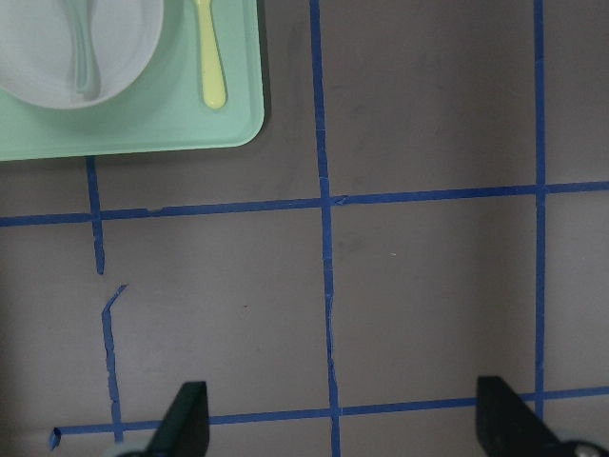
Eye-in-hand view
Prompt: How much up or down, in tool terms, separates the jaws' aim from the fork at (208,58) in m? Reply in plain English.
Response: 0.201 m up relative to the gripper axis.

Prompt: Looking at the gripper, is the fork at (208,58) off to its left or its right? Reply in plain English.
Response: Going by the photo, left.

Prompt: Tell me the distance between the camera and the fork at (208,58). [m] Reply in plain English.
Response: Depth: 0.451 m.

